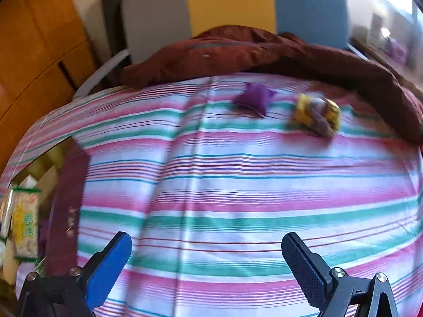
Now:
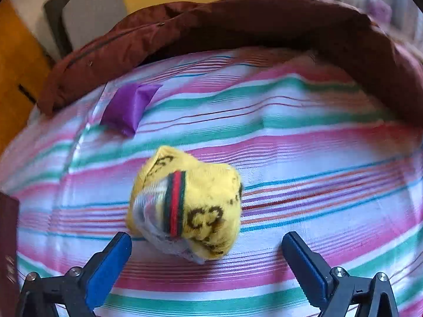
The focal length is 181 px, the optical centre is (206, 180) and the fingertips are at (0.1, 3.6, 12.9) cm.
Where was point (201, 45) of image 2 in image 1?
[282, 71]
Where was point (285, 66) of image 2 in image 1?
[343, 99]
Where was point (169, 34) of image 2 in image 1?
[271, 57]
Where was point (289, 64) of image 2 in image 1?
[344, 98]
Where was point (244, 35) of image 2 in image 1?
[314, 72]
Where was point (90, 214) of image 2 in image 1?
[237, 160]
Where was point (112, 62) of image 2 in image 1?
[226, 61]
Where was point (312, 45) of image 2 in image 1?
[354, 87]
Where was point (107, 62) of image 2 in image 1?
[221, 60]
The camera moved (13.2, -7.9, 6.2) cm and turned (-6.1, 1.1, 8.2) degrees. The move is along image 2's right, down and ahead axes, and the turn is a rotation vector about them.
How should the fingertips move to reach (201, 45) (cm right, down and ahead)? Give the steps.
Same point in image 1: (282, 71)
Lens distortion: too large to triangulate
Depth by eye ≈ 20.3 cm
Right of the camera ≈ -0.7 cm
Down from the camera ≈ -19.0 cm
From the fingertips = (right, down, depth) - fingertips = (-0.7, -19.0, 20.3) - (0.1, 3.6, 12.9) = (-0.8, -22.6, 7.4) cm
Between the fingers? no
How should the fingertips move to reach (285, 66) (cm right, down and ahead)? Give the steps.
Same point in image 1: (343, 99)
Lens distortion: too large to triangulate
Depth by eye ≈ 15.3 cm
Right of the camera ≈ 8.6 cm
Down from the camera ≈ -12.4 cm
From the fingertips = (right, down, depth) - fingertips = (8.6, -12.4, 15.3) - (0.1, 3.6, 12.9) = (8.5, -16.0, 2.4) cm
Between the fingers? no
